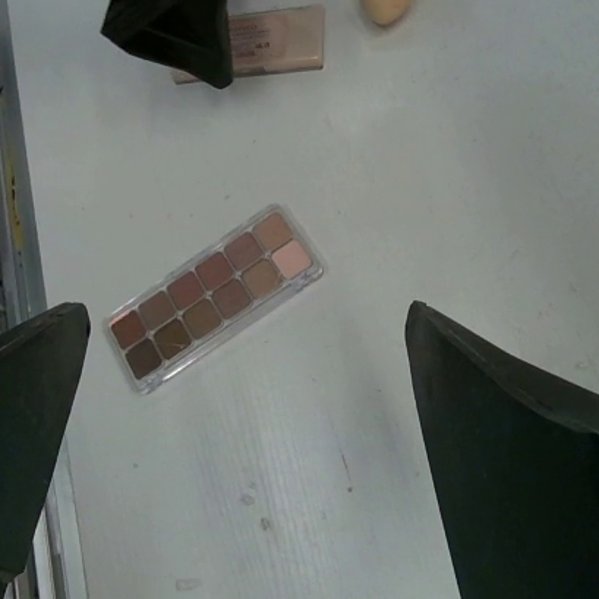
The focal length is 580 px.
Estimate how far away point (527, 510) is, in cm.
8.3
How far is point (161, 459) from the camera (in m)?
0.323
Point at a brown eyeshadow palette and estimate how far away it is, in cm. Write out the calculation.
Position in the image: (264, 261)
Edge pixels: (121, 359), (304, 235)
Apparent size = sqrt((304 - 121)^2 + (359 - 235)^2) = 221 px
Physical size: about 13.3 cm
Distance = focal length * physical size / apparent size = 580 * 13.3 / 221 = 34.9 cm
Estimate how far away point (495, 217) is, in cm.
31.9
